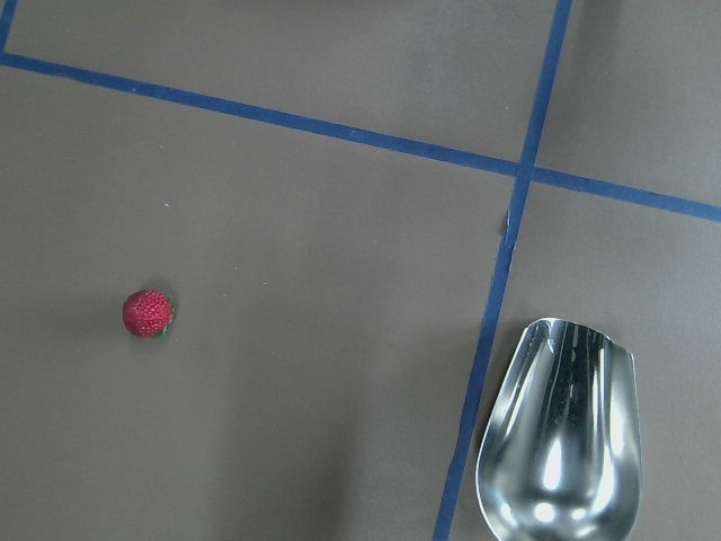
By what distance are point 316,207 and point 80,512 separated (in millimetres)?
268

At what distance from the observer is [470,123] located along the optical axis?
0.365 meters

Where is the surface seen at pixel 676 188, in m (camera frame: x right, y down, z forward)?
(0.214, -0.054, 0.354)

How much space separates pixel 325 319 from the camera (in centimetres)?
36.1

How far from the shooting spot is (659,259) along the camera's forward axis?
1.154ft

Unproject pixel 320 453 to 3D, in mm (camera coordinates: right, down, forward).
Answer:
(-28, 126, 355)

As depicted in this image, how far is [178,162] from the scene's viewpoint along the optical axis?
0.375m

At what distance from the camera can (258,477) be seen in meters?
0.356

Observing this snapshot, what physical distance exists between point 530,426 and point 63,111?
1.295 ft

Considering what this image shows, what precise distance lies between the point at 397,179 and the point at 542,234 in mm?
107

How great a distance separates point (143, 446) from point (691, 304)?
0.386 meters

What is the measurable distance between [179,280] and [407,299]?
0.528 feet

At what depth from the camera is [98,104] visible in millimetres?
381

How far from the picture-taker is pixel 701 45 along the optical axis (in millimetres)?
360

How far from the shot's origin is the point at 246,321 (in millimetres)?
364

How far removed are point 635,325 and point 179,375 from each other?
1.030 feet

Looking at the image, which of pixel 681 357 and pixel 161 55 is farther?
pixel 161 55

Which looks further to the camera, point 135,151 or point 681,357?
point 135,151

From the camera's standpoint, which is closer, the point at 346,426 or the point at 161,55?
the point at 346,426

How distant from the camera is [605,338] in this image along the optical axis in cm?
33.9

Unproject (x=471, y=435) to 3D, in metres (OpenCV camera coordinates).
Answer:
(0.074, 0.112, 0.350)
